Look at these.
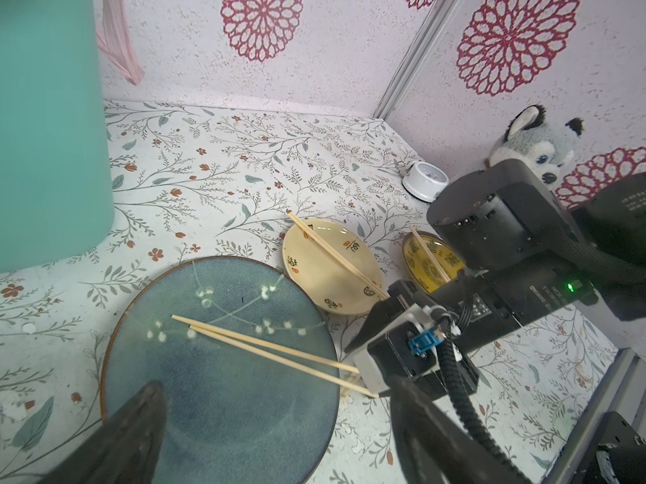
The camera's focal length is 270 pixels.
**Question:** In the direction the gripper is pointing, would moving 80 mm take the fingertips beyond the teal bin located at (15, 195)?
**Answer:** Nope

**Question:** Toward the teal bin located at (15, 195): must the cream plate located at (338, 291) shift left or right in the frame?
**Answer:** Left

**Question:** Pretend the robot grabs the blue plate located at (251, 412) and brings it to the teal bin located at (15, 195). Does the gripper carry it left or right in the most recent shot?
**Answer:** Left

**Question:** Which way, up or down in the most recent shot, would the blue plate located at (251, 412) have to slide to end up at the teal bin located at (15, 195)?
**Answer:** Up

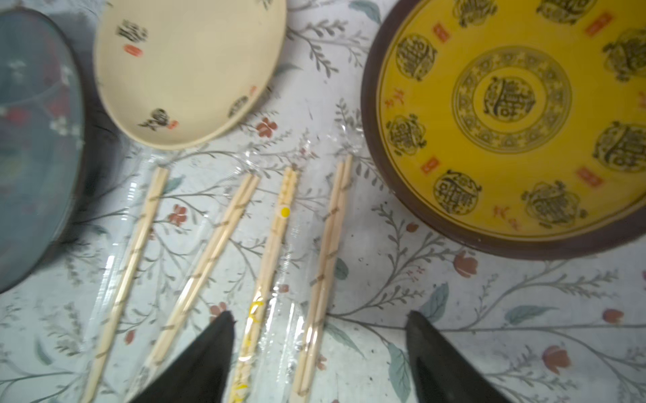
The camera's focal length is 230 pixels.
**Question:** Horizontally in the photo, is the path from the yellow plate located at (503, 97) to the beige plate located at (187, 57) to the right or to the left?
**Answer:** Left

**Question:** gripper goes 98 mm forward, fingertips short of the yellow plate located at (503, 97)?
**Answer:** Nope

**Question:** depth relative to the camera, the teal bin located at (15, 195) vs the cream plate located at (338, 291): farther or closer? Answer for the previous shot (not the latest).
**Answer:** Closer

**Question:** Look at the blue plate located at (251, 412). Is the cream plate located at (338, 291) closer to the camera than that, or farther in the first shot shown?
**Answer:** Farther

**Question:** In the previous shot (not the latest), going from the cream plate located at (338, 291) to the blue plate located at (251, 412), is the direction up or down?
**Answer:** Down

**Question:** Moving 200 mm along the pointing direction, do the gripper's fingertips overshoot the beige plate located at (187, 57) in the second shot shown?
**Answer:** Yep

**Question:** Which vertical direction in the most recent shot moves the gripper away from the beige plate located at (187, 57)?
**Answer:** Down

